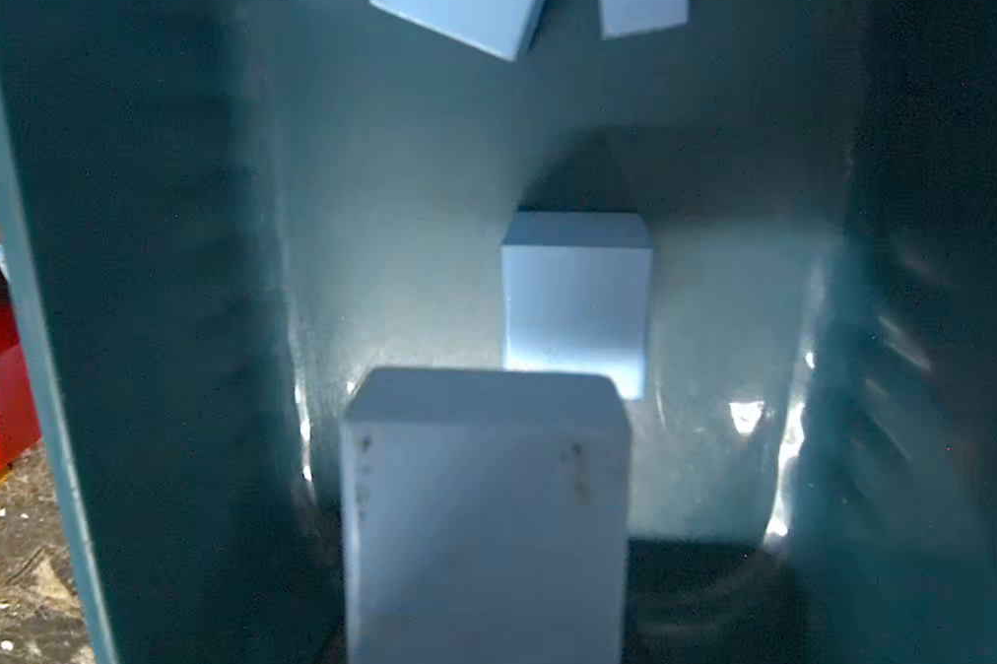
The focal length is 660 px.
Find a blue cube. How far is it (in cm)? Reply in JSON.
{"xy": [575, 299], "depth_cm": 13.3}
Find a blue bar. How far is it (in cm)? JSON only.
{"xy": [486, 534], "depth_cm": 6.9}
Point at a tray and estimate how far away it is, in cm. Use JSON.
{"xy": [66, 269], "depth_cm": 11.4}
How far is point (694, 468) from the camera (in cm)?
16.8
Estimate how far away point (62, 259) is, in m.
0.11
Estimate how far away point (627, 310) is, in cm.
13.2
